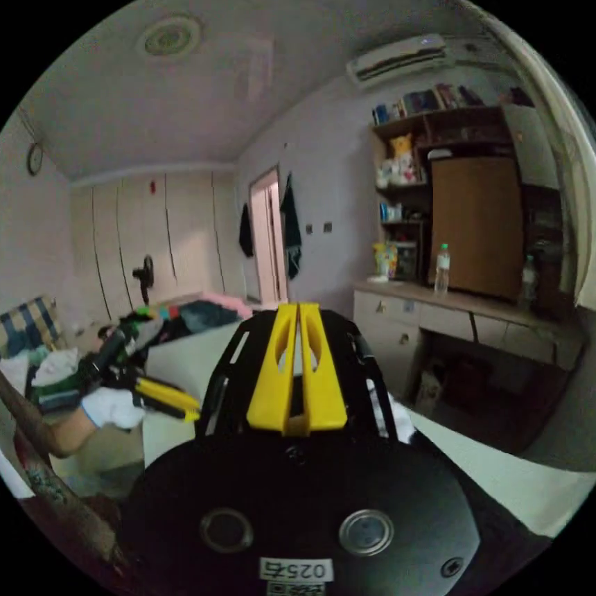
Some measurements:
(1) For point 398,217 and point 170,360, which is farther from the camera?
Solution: Point 398,217.
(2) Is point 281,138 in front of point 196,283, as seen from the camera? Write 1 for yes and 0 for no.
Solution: 1
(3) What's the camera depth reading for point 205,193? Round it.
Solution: 3.3 m.
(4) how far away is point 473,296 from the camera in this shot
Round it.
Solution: 0.8 m.
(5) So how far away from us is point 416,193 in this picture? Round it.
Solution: 1.2 m.
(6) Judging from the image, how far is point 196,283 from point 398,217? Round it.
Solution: 3.7 m.
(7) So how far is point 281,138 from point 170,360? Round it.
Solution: 2.8 m.
